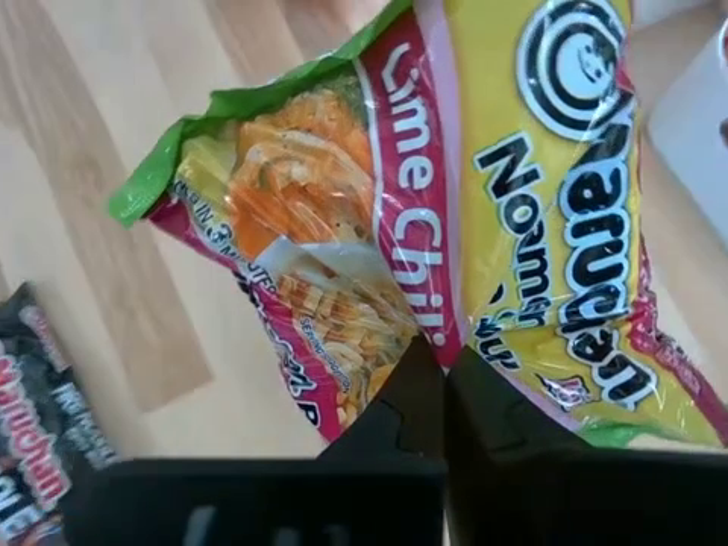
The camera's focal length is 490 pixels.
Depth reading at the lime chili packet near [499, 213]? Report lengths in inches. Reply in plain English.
That's 3.4 in.
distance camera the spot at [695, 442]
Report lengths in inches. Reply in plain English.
Roughly 4.1 in from the viewpoint.
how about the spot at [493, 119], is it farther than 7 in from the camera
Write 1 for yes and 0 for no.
0
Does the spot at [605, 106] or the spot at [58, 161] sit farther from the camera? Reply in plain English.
The spot at [58, 161], by depth.
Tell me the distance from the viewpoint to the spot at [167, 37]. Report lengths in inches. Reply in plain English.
12.7 in, roughly.
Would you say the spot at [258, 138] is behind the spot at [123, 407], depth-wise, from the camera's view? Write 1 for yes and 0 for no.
0
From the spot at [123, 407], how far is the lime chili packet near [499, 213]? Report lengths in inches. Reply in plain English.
About 10.7 in.
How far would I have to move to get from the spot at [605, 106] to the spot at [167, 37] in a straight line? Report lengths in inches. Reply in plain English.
12.6 in or so.
